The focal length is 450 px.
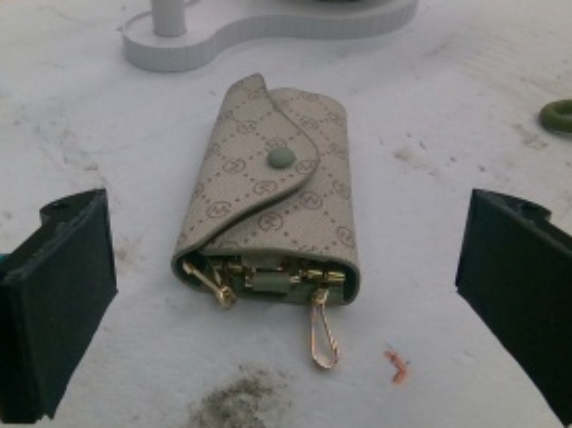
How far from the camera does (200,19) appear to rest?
0.942 ft

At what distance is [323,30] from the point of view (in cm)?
30.7

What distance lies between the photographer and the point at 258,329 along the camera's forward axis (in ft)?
0.51

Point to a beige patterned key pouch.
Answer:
(271,196)

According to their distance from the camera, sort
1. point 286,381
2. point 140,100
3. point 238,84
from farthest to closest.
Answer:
point 140,100, point 238,84, point 286,381

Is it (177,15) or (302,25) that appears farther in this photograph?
(302,25)

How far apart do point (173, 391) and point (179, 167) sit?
0.11 m

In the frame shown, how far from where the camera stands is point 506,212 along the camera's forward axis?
0.09 metres

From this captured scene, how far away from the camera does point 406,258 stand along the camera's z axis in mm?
185

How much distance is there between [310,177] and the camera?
17.5 cm

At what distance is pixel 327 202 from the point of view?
16.8 cm

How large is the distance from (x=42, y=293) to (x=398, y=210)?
0.527 feet

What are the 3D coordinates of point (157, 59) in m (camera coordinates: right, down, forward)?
(-0.077, -0.092, 0.260)

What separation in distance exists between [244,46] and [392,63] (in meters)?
0.10

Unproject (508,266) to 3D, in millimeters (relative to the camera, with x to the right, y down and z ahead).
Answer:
(43, 10, 93)

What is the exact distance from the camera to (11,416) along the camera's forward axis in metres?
0.07

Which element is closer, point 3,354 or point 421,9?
point 3,354

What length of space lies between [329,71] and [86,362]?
8.51 inches
